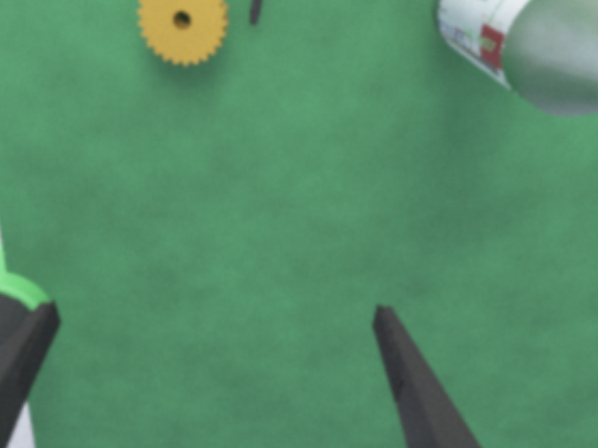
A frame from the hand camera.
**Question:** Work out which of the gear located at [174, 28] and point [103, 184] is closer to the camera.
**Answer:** The gear located at [174, 28]

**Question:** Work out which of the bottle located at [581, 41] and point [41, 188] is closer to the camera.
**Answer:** The bottle located at [581, 41]

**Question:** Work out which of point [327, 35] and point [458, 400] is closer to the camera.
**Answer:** Point [327, 35]

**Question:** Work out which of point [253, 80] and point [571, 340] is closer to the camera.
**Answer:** Point [253, 80]

